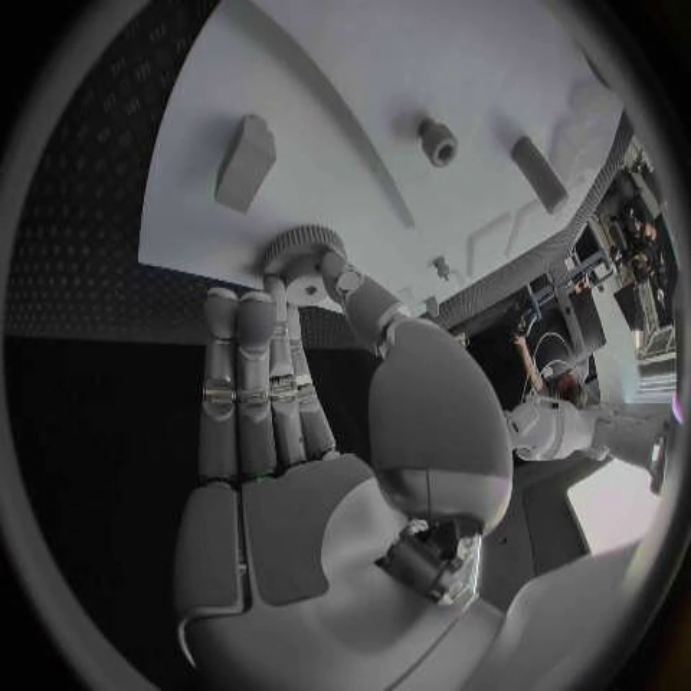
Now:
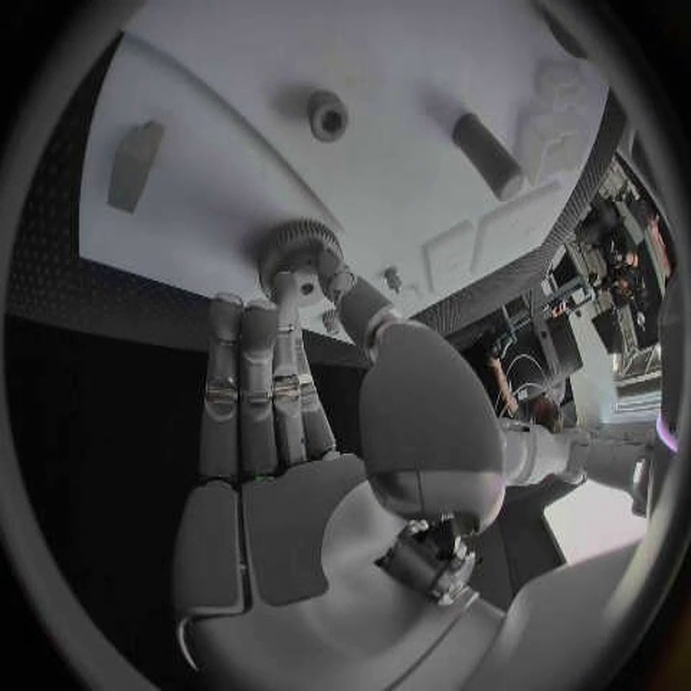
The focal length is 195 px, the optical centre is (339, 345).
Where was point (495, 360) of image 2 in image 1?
[520, 338]
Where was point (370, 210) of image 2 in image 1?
[437, 211]
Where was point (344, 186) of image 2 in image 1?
[425, 192]
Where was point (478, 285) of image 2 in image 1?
[509, 266]
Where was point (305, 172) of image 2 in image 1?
[401, 181]
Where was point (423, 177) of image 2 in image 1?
[481, 183]
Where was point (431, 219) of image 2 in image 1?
[480, 214]
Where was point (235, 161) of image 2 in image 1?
[335, 165]
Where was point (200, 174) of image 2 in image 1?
[299, 174]
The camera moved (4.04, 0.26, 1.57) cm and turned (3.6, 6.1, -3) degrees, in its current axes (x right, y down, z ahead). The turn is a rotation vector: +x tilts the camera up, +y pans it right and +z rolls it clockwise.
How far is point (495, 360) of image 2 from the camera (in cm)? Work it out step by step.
Match in image 1: (520, 338)
Lens distortion: too large to triangulate
Depth by eye ≈ 112.1 cm
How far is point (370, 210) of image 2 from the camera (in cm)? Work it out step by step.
Match in image 1: (437, 211)
Lens distortion: too large to triangulate
Depth by eye ≈ 11.0 cm
